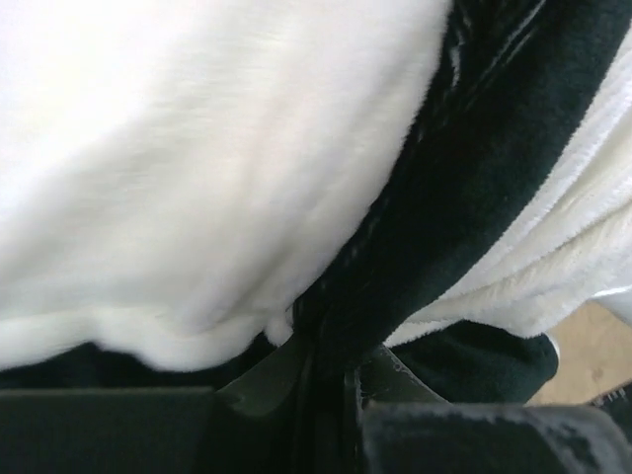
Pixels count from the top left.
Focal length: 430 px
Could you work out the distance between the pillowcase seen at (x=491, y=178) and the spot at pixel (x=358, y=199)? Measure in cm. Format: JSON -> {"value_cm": 3.5}
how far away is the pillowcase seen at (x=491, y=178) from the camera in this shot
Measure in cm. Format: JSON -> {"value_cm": 9.9}
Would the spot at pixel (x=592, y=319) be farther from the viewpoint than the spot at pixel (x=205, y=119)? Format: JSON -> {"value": true}
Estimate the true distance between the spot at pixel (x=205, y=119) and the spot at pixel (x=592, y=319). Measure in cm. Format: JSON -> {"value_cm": 36.5}
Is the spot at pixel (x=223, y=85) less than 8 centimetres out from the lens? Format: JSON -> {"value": false}
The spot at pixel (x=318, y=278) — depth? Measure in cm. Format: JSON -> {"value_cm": 12.4}
